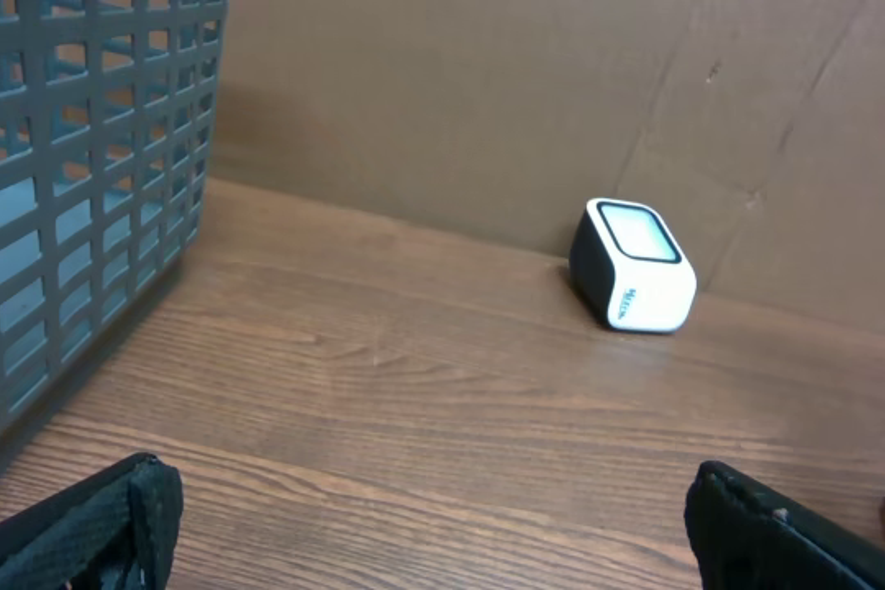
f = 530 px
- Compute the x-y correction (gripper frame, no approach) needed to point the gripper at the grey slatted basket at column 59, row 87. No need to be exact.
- 142 mm to the left, 55 mm up.
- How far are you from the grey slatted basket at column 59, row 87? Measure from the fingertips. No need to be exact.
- 212 mm.
